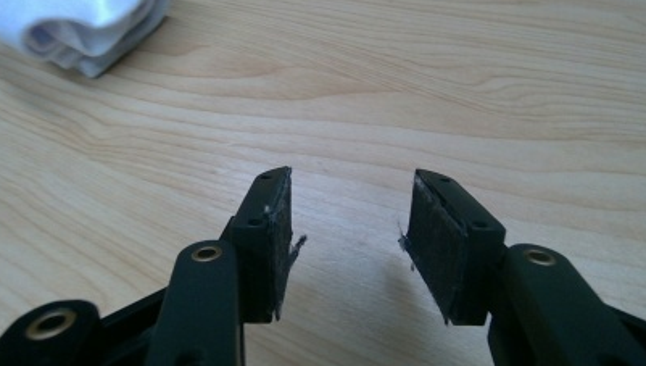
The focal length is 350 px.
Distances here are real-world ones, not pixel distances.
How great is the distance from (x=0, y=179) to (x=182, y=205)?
0.09 meters

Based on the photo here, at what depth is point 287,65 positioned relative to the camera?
0.18m

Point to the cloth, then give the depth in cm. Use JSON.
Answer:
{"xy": [79, 23], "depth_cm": 15.5}

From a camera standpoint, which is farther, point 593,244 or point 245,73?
point 245,73

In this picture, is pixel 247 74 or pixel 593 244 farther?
pixel 247 74

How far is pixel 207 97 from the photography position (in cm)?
17.0

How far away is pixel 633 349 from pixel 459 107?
0.414 ft

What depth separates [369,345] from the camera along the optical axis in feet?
0.35

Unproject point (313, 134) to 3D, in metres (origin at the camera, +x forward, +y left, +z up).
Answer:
(0.153, 0.004, 0.021)

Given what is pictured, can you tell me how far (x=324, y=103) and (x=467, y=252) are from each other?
0.11 meters

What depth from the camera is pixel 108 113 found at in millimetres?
168

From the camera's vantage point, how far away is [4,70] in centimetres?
19.2

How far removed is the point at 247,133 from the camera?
0.512 ft

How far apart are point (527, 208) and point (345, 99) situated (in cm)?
8.9

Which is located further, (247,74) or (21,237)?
(247,74)

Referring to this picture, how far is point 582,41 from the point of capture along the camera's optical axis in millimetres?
177

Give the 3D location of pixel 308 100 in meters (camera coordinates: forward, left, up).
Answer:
(0.165, 0.007, 0.039)

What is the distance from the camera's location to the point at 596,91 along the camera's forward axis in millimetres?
158
